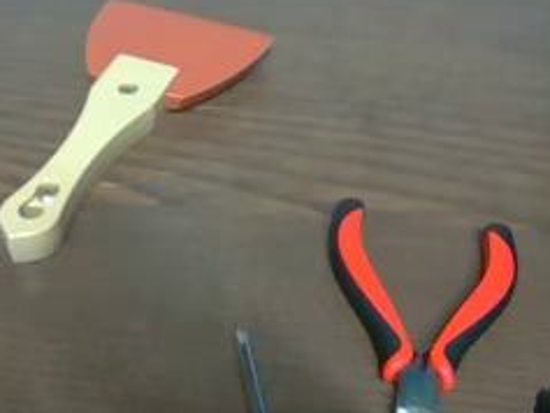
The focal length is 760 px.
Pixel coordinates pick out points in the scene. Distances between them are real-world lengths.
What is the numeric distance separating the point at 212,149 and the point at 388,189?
0.268ft

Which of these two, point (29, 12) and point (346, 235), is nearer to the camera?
point (346, 235)

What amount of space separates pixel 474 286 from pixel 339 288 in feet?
0.17

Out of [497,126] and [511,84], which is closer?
[497,126]

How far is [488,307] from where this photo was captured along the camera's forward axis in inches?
11.44

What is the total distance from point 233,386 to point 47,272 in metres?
0.09

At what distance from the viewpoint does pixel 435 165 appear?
360 millimetres

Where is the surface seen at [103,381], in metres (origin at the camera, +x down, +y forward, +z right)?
(0.061, 0.264, -0.061)

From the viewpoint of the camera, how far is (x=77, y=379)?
0.26 m

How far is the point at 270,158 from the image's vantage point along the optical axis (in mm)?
352

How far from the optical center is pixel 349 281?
29.8cm

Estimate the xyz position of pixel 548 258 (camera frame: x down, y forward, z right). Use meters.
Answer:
(0.020, 0.326, 0.109)

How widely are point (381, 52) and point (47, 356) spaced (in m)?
0.25

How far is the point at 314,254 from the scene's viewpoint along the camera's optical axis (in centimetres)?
31.4

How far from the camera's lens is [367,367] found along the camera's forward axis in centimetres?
28.0

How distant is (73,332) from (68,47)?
0.19 m

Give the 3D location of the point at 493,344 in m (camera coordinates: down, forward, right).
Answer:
(0.050, 0.292, 0.078)

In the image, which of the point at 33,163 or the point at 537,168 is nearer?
the point at 33,163

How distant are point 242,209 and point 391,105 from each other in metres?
0.11

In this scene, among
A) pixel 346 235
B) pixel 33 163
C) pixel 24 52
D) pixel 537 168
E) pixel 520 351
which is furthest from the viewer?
pixel 24 52

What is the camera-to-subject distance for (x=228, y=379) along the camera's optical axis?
27.0 cm

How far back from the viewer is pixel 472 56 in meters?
0.43

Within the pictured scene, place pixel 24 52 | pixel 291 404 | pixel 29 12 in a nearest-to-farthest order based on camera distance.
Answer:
pixel 291 404, pixel 24 52, pixel 29 12
